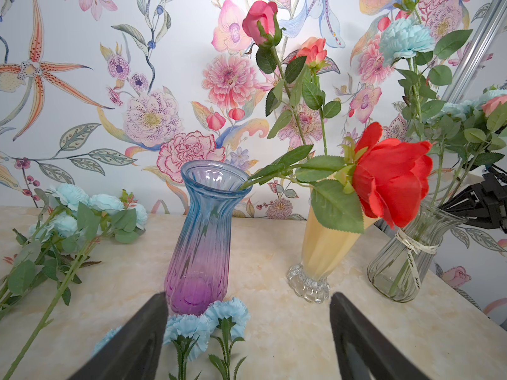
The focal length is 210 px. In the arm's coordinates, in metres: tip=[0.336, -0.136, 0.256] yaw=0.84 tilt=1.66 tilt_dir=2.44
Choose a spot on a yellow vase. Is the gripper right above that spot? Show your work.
Yellow vase: at (327, 244)
Spot straight below the gripper: below the picture
Gap right in the picture ≈ 0.168 m
Gap up in the picture ≈ 0.243 m
Picture right, in the arm's axes = (cos(yaw), sin(yaw)) = (cos(0.84), sin(0.84)) = (0.667, 0.745)
Picture up, in the arm's axes = (-sin(yaw), cos(yaw)) = (-0.745, 0.667)
Move = gap right × picture right + gap up × picture up = 0.168 × (0.667, 0.745) + 0.243 × (-0.745, 0.667) = (-0.069, 0.287) m
New position = tip + move = (0.336, -0.136) + (-0.069, 0.287) = (0.267, 0.151) m
Length of the move = √((-0.069)² + 0.287²) = 0.295 m
Lined up (within 0.02 m)? 0.295 ≥ 0.02, so no
